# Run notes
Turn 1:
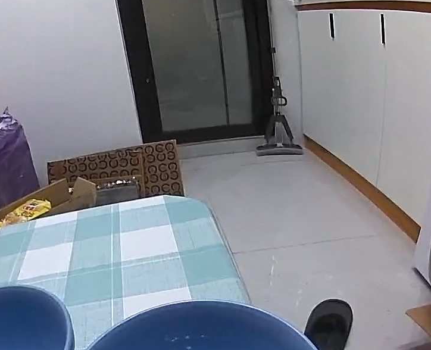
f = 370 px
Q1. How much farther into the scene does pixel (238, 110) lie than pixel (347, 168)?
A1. 0.38 metres

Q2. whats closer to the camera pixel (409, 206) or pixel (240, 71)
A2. pixel (409, 206)

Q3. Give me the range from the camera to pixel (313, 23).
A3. 1.77 metres

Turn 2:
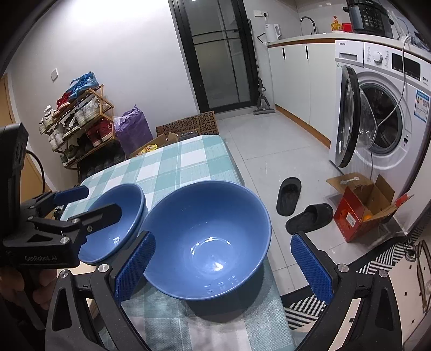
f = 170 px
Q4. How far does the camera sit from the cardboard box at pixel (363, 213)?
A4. 0.46 metres

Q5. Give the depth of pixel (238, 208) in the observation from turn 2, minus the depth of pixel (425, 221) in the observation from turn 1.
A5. -0.79 metres

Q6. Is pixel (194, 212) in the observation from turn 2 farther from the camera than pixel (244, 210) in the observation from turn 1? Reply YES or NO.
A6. NO

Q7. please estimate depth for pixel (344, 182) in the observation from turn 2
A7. 0.66 metres

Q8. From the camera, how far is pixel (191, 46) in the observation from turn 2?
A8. 1.29 metres

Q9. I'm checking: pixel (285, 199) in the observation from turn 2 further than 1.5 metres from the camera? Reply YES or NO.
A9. NO

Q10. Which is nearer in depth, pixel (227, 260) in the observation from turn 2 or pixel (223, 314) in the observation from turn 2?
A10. pixel (223, 314) in the observation from turn 2

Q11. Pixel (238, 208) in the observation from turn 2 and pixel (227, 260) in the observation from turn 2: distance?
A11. 0.08 metres

